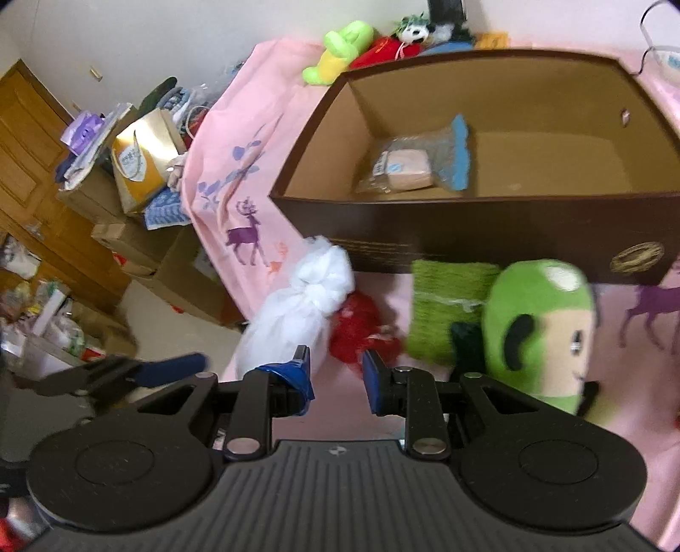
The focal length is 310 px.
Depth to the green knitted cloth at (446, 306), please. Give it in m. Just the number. 0.200
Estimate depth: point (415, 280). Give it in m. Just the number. 0.218
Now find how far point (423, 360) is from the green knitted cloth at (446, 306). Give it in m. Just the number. 0.047
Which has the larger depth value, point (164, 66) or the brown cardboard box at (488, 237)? point (164, 66)
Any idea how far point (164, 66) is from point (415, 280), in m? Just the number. 1.206
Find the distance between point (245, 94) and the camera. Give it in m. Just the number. 0.597
